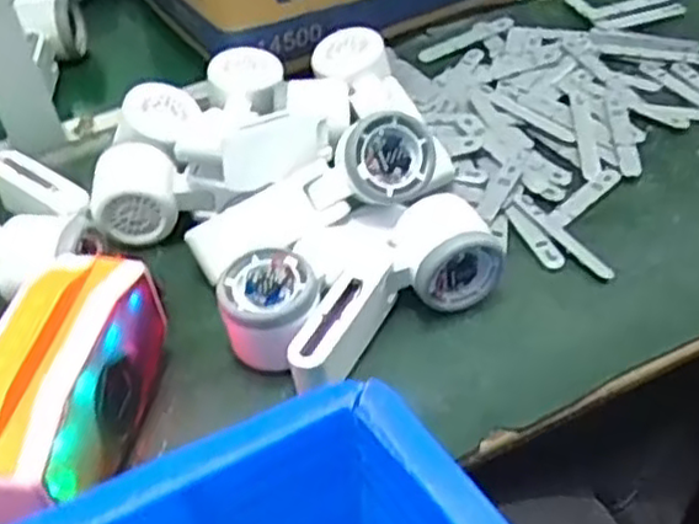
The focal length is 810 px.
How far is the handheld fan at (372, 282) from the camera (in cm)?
50.0
